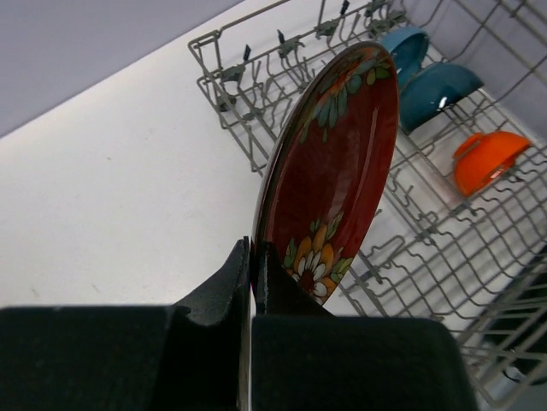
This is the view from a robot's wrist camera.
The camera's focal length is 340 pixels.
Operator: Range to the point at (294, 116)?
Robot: roughly 5.1 inches
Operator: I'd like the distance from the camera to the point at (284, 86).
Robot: roughly 22.8 inches
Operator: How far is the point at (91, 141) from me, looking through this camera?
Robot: roughly 22.0 inches
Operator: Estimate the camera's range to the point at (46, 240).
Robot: roughly 19.9 inches
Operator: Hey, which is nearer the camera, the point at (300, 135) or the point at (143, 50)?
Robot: the point at (300, 135)
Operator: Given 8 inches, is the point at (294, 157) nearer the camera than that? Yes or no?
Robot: yes
